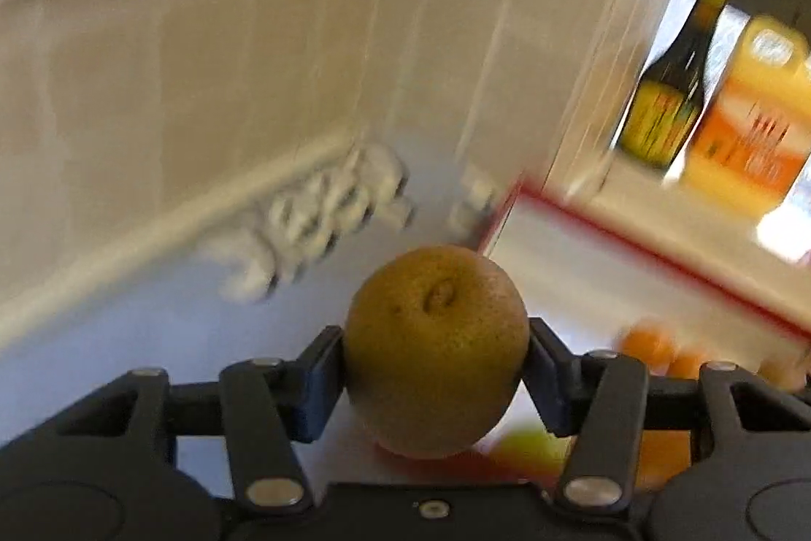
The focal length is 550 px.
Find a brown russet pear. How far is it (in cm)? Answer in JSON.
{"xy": [436, 350], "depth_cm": 11.8}
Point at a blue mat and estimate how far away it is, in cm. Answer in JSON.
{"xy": [87, 365], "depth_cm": 26.3}
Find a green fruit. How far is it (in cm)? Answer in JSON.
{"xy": [528, 449], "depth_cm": 26.0}
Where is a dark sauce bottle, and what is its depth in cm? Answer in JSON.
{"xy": [678, 80], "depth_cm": 57.7}
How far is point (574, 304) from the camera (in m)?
0.41
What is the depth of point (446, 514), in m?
0.06
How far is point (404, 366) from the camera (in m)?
0.12
